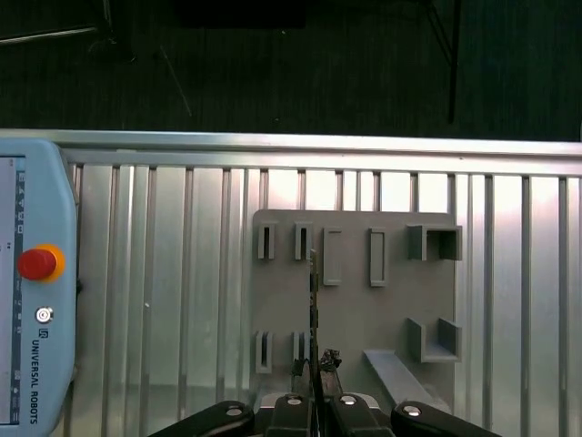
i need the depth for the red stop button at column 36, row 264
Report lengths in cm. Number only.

32.4

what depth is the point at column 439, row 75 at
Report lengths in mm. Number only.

1181

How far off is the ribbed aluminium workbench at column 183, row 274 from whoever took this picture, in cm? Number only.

37.5

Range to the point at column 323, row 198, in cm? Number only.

37.7

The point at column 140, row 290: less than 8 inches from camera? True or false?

False.

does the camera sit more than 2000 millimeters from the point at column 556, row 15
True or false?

False.

